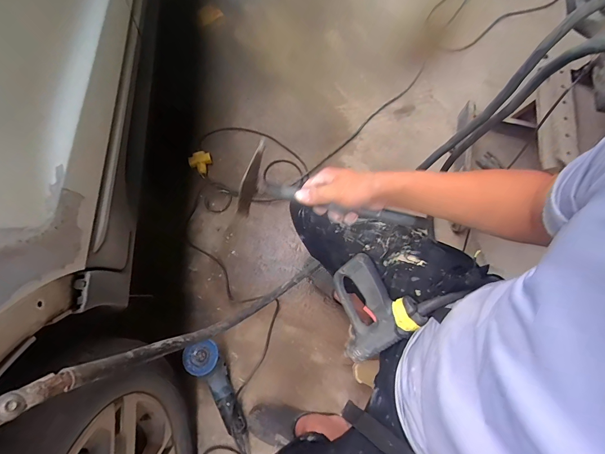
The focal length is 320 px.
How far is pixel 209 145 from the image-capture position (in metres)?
1.279

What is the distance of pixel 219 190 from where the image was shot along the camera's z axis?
119.6cm

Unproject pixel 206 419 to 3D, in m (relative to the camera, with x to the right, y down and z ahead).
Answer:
(-0.275, 0.552, 0.926)

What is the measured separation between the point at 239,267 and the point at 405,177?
2.516 ft

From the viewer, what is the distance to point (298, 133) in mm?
1304

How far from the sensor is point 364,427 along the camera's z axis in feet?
1.750

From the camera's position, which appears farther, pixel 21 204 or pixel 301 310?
pixel 301 310

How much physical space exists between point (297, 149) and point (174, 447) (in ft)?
3.367

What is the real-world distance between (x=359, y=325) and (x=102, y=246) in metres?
0.498

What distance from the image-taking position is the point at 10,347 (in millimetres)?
402

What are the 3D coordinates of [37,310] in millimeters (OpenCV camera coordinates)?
(-372, 117, 453)

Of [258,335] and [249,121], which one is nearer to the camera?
[258,335]

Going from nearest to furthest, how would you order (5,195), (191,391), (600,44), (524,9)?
(5,195)
(600,44)
(191,391)
(524,9)

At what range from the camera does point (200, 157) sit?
125.0 cm

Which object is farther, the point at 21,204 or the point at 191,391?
the point at 191,391

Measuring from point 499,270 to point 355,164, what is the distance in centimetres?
60.2

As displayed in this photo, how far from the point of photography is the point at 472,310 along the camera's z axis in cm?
40.9

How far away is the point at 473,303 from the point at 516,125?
941 millimetres

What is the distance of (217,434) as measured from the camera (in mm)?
905

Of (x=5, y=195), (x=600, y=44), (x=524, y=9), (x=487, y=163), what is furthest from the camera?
(x=524, y=9)

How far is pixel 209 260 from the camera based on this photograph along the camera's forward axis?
109.4 cm

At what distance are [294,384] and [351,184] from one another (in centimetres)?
72.3

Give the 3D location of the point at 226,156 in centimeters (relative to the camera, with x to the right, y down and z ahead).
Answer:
(-30.0, -27.6, 127.2)
